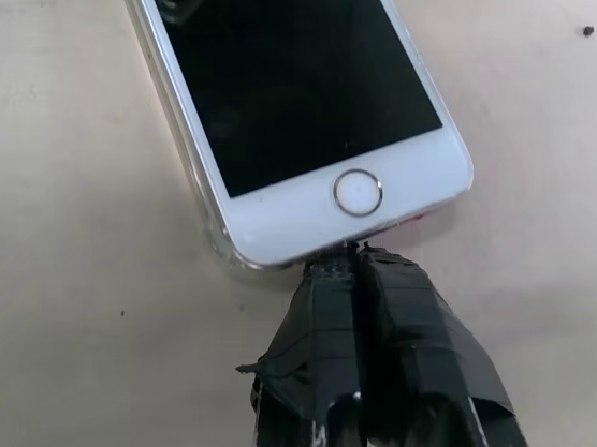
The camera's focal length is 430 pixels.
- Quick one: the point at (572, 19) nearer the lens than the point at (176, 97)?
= Nope.
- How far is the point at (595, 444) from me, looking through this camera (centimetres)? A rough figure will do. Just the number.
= 10
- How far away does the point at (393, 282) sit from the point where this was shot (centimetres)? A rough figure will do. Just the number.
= 8
